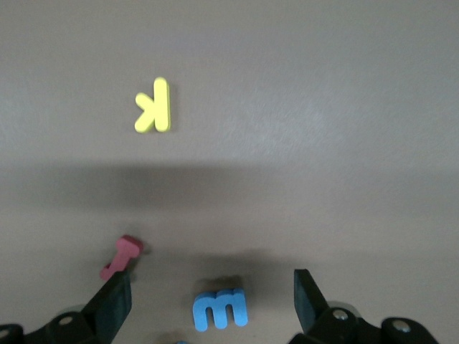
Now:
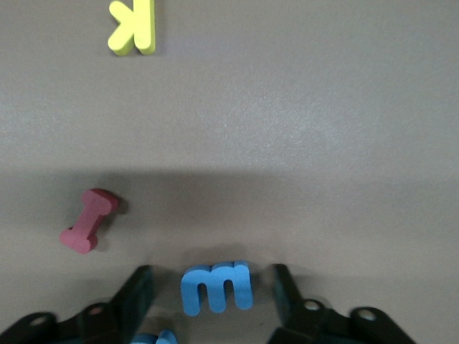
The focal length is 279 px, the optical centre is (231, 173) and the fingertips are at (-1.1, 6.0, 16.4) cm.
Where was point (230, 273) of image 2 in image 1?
[230, 299]
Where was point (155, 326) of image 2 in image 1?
[174, 339]
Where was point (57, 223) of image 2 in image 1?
[97, 262]
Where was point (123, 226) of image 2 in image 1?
[148, 263]
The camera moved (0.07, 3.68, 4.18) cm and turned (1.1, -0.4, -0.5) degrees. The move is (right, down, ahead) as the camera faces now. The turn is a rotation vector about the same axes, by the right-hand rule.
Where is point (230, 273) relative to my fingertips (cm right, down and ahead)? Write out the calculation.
In image 1: (230, 299)
Lens distortion: small
Corrected for the turn = (230, 299) rotated by (-1.1, 0.4, 0.5) degrees = (231, 305)
Parallax in y = 305 - 273 = 32 px
Pixels from centre = 305 - 173 = 132 px
Depth = (focal length · move down - pixels from centre · move ahead) / parallax = (279 · 3.68 - 132 · 4.18) / 32 = (1026.72 - 551.76) / 32 = 474.96 / 32 = 14.8 cm
Right of the camera = (x - centre x) · depth / focal length = (230 - 231) · 14.8 / 279 = -0.1 cm
Down from the camera = (y - centre y) · depth / focal length = (273 - 173) · 14.8 / 279 = 5.3 cm
Offset = (right, down, depth) - fingertips = (-0.1, 5.3, 14.8) - (-1.1, 6.0, 16.4) = (1.0, -0.7, -1.6) cm
Between the fingers? yes
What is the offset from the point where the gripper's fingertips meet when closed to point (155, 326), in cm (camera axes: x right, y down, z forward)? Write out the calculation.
In image 1: (174, 339)
Lens distortion: small
Corrected for the turn = (174, 339) rotated by (-1.1, 0.4, 0.5) degrees = (174, 346)
Parallax in y = 346 - 326 = 20 px
Pixels from centre = 346 - 173 = 173 px
Depth = (focal length · move down - pixels from centre · move ahead) / parallax = (279 · 3.68 - 173 · 4.18) / 20 = (1026.72 - 723.14) / 20 = 303.58 / 20 = 15.2 cm
Right of the camera = (x - centre x) · depth / focal length = (155 - 231) · 15.2 / 279 = -4.1 cm
Down from the camera = (y - centre y) · depth / focal length = (326 - 173) · 15.2 / 279 = 8.3 cm
Offset = (right, down, depth) - fingertips = (-4.1, 8.3, 15.2) - (-1.1, 6.0, 16.4) = (-3.0, 2.3, -1.2) cm
Between the fingers? no
